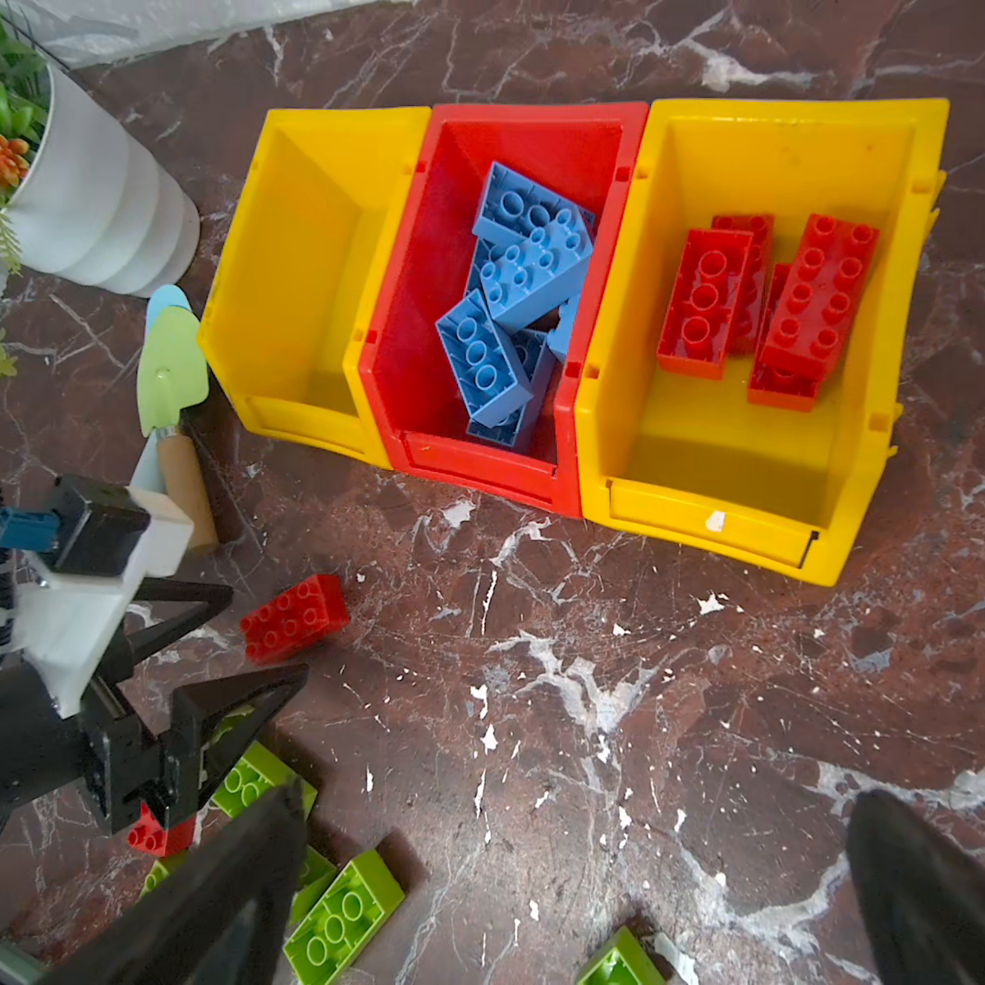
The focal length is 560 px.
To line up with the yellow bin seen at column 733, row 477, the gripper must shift right.
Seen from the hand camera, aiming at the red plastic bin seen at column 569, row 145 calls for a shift up.
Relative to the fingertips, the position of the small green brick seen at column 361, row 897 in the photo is lower.
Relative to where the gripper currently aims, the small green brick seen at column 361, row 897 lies 11 centimeters left and 23 centimeters down.
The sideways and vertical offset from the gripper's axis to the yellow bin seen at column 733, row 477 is 9 centimeters right and 3 centimeters down.
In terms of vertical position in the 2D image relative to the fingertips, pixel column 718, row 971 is further down.
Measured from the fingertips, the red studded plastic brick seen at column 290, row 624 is 30 centimeters away.
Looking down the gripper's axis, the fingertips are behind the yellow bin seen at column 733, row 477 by 20 centimeters.
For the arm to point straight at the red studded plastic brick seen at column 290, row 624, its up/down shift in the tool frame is 13 centimeters down.
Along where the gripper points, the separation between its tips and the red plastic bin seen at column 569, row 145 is 27 centimeters.
